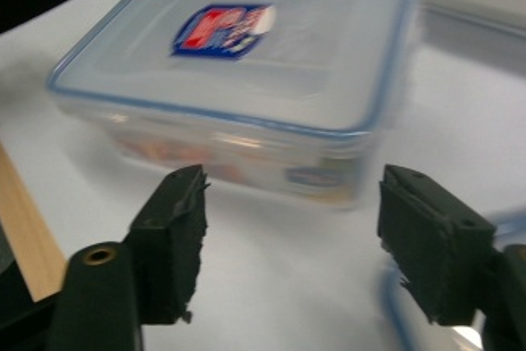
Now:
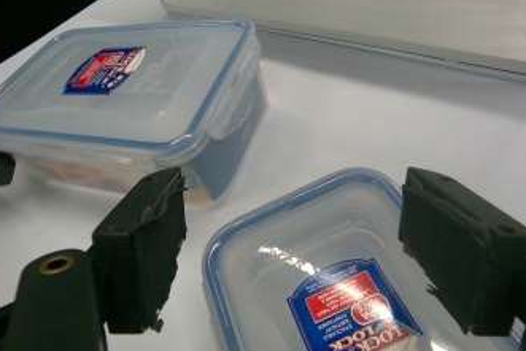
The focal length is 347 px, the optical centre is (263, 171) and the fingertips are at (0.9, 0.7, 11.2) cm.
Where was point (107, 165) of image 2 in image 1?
[233, 150]
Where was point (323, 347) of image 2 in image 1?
out of view
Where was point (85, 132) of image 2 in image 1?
[209, 106]
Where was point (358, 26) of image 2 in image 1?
[522, 6]
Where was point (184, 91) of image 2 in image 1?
[343, 67]
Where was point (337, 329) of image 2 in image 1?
out of view
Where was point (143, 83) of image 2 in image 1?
[282, 51]
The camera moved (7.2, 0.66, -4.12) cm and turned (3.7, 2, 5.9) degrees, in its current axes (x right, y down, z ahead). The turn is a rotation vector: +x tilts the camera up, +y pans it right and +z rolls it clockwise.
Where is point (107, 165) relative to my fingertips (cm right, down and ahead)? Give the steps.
Match in image 1: (233, 150)
Lens distortion: small
Corrected for the turn = (233, 150) rotated by (-3.7, -2, -5.9) degrees = (220, 176)
Parallax in x = 220 - 107 = 113 px
Pixels from centre = 220 - 263 = -43 px
Depth = (focal length × move right - pixels from centre × move ahead) / parallax = (347 × 7.2 - (-43) × (-4.12)) / 113 = (2498.4 - 177.16) / 113 = 2321.24 / 113 = 20.5 cm
Right of the camera = (x - centre x) × depth / focal length = (107 - 263) × 20.5 / 347 = -9.2 cm
Down from the camera = (y - centre y) × depth / focal length = (165 - 171) × 20.5 / 347 = -0.4 cm
Offset = (right, down, depth) - fingertips = (-9.2, -0.4, 20.5) - (0.9, 0.7, 11.2) = (-10.1, -1.1, 9.3) cm
If I closed now, would that point be between the fingertips? no
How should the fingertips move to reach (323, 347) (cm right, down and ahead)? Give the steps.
Match in image 1: out of view, so can't triangulate
Estimated depth ≈ 11.7 cm
Right of the camera = (x - centre x) × depth / focal length = (323 - 263) × 11.7 / 347 = 2.0 cm
Down from the camera = (y - centre y) × depth / focal length = (347 - 171) × 11.7 / 347 = 5.9 cm
Offset = (right, down, depth) - fingertips = (2.0, 5.9, 11.7) - (0.9, 0.7, 11.2) = (1.1, 5.2, 0.5) cm
If I closed now, would that point be between the fingertips? no
